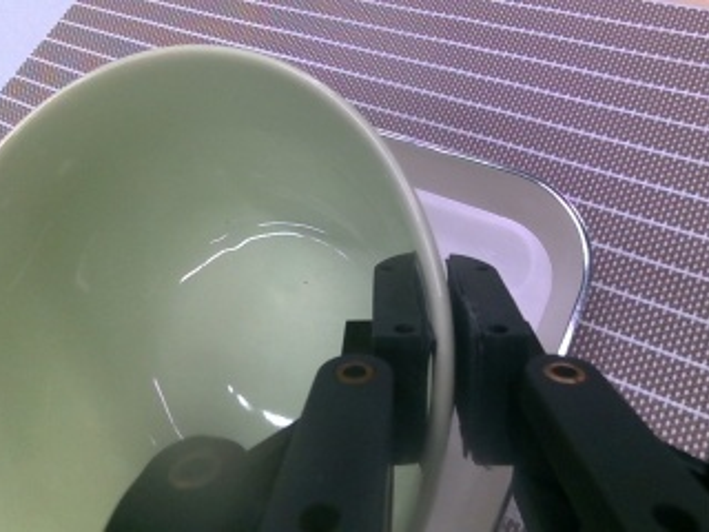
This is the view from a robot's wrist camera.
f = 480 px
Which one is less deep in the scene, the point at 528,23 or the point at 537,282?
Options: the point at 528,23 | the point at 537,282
the point at 537,282
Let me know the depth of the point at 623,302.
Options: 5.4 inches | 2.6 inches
5.4 inches
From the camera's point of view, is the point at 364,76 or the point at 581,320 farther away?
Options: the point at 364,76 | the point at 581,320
the point at 364,76
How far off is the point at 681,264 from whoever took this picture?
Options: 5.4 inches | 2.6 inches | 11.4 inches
5.4 inches
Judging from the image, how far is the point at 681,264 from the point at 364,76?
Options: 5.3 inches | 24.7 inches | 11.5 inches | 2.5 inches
5.3 inches
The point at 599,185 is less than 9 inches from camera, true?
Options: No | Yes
Yes
